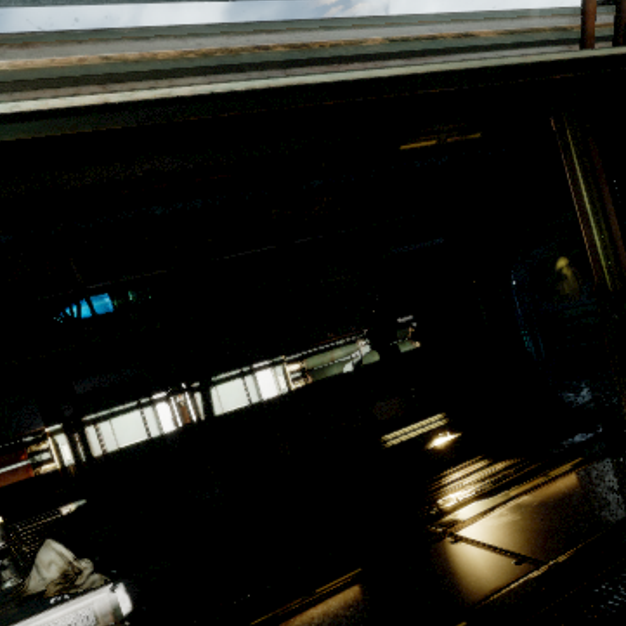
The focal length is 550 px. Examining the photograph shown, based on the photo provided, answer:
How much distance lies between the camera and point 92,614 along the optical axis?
614cm

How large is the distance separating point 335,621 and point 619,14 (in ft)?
16.5

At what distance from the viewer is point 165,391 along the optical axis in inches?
351

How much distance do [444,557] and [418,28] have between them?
5339mm

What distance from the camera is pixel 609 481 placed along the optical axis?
6.61 metres

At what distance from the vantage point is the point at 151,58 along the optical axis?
139 cm

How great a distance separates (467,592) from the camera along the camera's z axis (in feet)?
16.2

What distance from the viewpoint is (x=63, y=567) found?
7.09 meters

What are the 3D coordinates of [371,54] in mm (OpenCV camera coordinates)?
(152, -677, 1584)

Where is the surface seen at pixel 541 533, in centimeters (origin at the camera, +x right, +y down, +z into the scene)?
(240, 234, 572)

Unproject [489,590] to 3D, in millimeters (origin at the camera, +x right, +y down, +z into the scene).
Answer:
(1599, 2538, 4853)

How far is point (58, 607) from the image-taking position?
20.2 feet

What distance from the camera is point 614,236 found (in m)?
1.75

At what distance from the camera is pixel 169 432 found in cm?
881

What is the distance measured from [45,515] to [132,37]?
26.8 feet

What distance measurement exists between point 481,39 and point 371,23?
34cm
